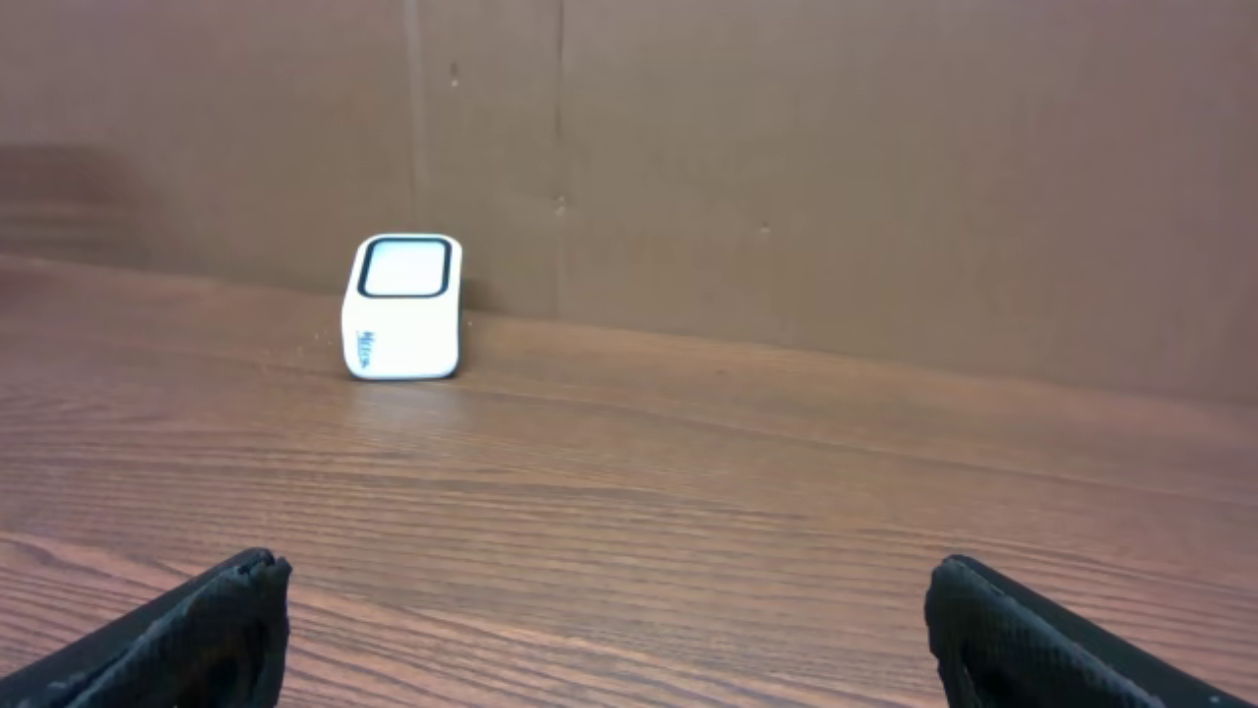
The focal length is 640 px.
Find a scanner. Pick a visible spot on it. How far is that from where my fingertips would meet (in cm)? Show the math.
Where the fingertips would meet: pixel (622, 585), depth: about 9.5 cm
Scanner: pixel (407, 309), depth: about 50.6 cm
Forward = object depth - fingertip depth = 50.6 - 9.5 = 41.1 cm
Right of the fingertips: about -17.1 cm
Down from the fingertips: about -6.8 cm
Distance = sqrt(forward^2 + right^2 + down^2) = sqrt(41.1^2 + (-17.1)^2 + (-6.8)^2) = 45.0 cm
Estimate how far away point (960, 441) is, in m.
0.488
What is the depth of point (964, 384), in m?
0.576
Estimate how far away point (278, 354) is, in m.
0.550
